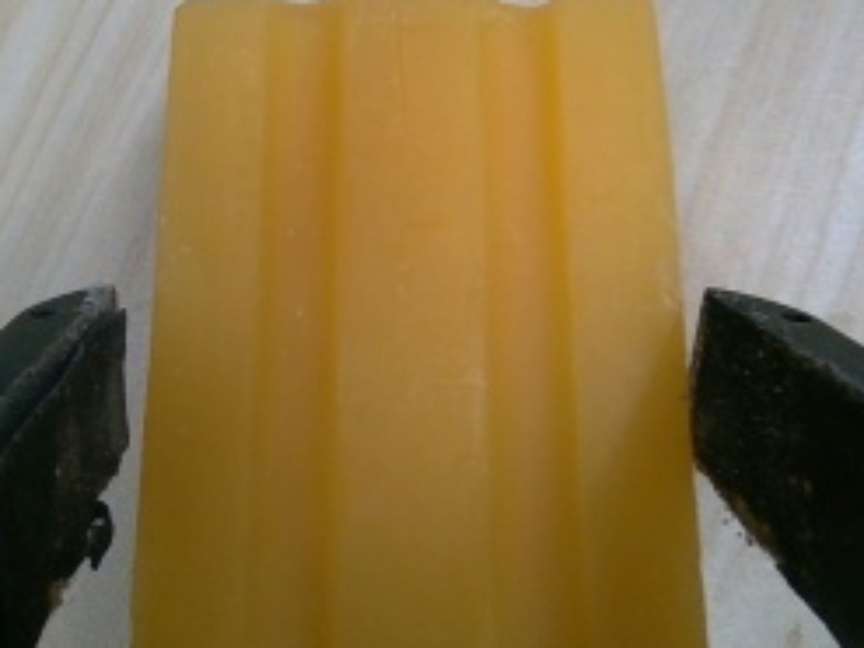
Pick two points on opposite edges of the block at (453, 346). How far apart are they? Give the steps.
True span ≈ 7.0 cm
Edges: (152, 346), (683, 346)
Span in pixels = 683 − 152 = 531 px
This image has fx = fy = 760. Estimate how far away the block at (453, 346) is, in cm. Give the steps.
Depth = focal length × true span / span in pixels = 760 × 7.0 / 531 = 10.0 cm
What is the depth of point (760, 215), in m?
0.130
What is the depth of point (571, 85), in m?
0.105
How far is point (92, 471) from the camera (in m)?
0.090
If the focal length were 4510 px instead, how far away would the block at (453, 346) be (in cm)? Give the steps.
Depth = focal length × true span / span in pixels = 4510 × 7.0 / 531 = 59.5 cm
